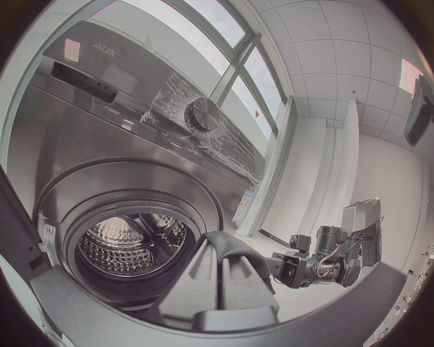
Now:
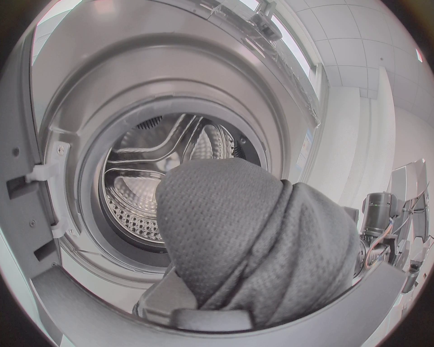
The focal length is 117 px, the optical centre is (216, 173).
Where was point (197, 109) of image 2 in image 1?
[134, 211]
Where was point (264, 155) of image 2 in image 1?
[194, 225]
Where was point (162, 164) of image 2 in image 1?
hidden
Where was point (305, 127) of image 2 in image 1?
[242, 191]
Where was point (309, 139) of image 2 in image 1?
[248, 197]
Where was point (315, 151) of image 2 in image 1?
[277, 178]
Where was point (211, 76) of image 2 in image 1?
[143, 182]
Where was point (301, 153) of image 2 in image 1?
[238, 210]
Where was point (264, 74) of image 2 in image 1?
[193, 169]
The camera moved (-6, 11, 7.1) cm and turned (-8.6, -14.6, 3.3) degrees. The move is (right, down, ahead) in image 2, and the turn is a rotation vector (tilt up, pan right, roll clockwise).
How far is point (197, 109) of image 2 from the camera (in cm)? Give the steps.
Same point in image 1: (134, 211)
Lens distortion: too large to triangulate
Depth: about 11.9 cm
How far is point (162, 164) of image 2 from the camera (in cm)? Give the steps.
Same point in image 1: hidden, so can't triangulate
Depth: about 38.7 cm
